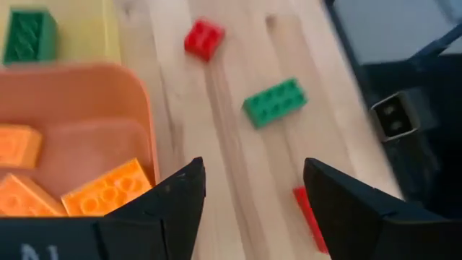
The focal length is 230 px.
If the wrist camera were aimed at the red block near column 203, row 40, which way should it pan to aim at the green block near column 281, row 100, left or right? right
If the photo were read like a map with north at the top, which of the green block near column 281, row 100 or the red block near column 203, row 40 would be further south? the green block
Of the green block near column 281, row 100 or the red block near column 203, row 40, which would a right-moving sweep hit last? the green block
